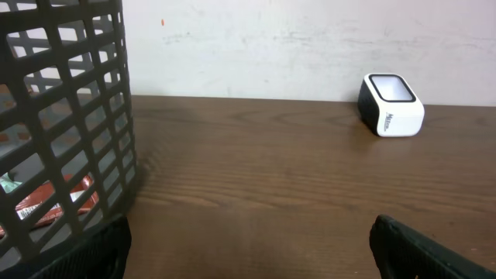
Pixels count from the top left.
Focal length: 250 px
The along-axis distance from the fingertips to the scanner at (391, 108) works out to 355 mm.
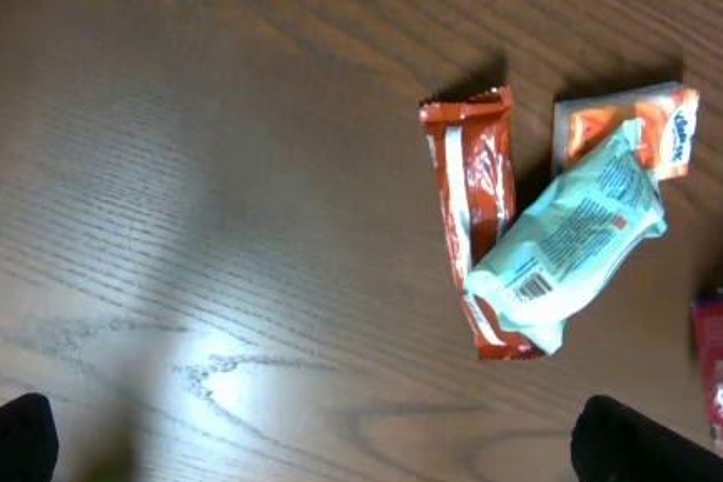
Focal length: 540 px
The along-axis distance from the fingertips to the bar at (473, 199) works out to 222 mm.
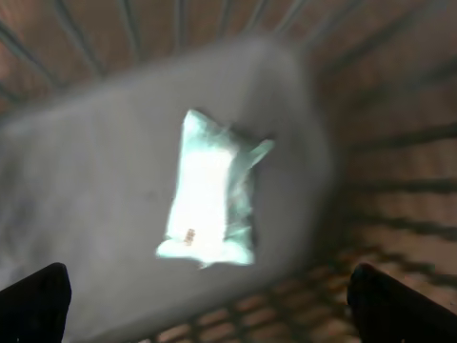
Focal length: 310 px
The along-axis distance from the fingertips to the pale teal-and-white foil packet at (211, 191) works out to 185 mm.
